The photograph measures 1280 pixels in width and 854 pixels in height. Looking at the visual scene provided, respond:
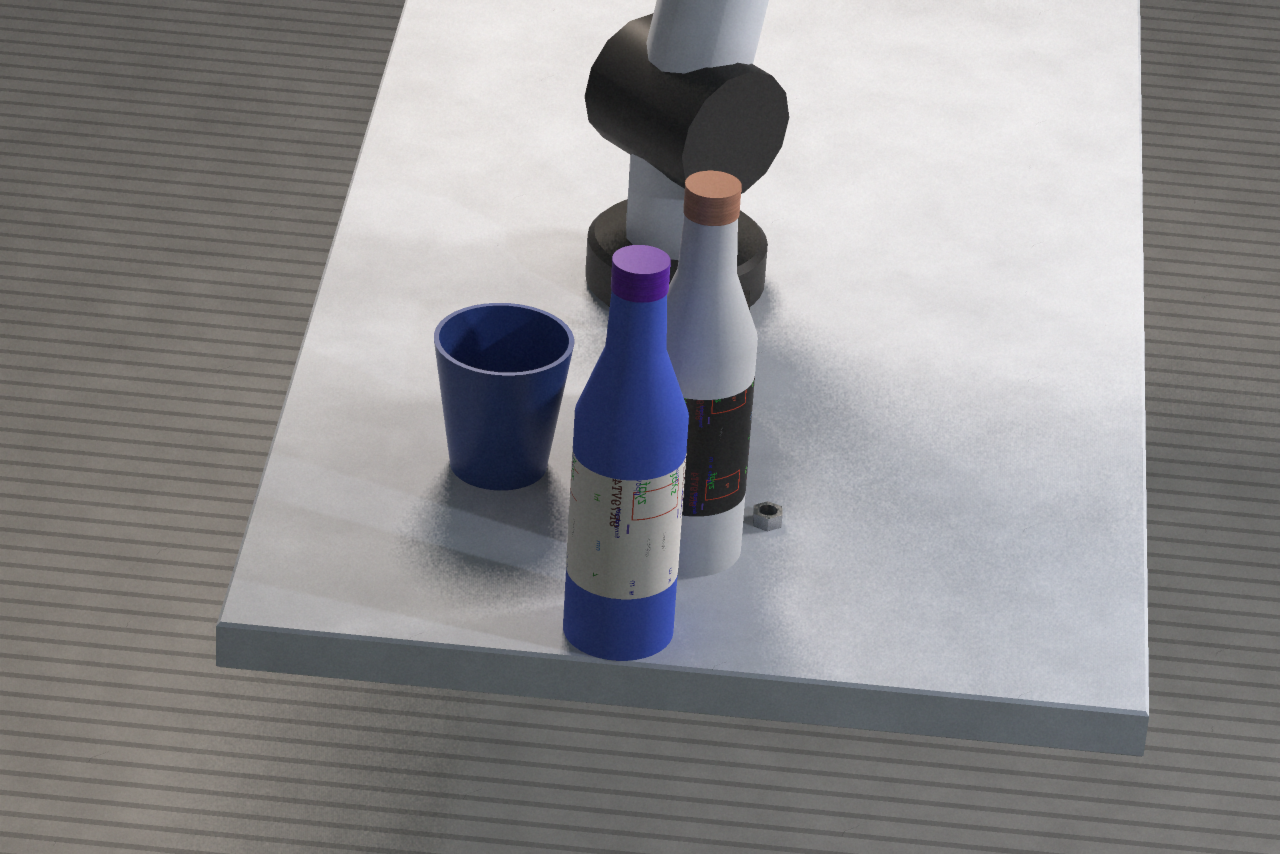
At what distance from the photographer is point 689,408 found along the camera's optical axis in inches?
94.41

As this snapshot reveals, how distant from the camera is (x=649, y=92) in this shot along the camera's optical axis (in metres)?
2.63

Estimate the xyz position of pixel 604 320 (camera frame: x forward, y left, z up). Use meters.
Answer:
(2.686, 0.021, 0.064)

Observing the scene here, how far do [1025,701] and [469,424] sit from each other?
35.6 centimetres

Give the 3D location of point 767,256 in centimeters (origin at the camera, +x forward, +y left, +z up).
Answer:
(276.2, -7.9, 10.6)

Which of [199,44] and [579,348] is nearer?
[579,348]

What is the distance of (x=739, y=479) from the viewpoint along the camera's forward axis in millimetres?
2438

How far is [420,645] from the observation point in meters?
2.39

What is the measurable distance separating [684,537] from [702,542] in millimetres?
11

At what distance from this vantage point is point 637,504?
2.33 metres

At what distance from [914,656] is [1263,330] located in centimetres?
169.5

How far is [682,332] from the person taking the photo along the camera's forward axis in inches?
93.76

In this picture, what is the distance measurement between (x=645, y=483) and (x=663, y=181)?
37.5cm

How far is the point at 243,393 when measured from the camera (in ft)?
12.61

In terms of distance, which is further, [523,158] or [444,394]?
[523,158]

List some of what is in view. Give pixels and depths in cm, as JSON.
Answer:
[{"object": "bottle", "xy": [712, 373], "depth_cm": 238.6}]

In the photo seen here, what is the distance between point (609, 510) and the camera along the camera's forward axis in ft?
7.66
